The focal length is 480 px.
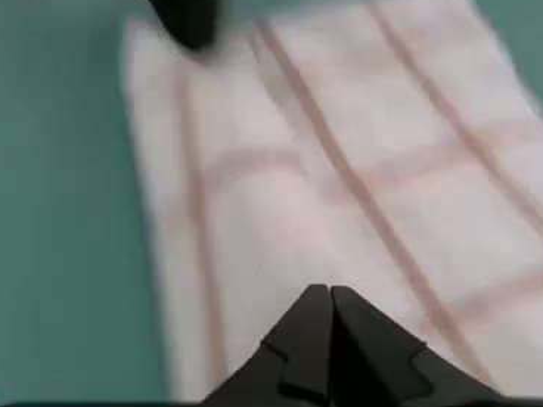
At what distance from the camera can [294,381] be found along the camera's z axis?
61 mm

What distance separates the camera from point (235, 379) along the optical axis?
0.205 ft

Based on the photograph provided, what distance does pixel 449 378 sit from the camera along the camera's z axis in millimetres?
62

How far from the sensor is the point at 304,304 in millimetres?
90

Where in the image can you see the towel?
(396,210)

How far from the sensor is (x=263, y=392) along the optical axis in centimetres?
5.8

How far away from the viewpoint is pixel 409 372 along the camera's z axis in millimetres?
64

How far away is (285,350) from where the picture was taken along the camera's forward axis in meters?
0.070
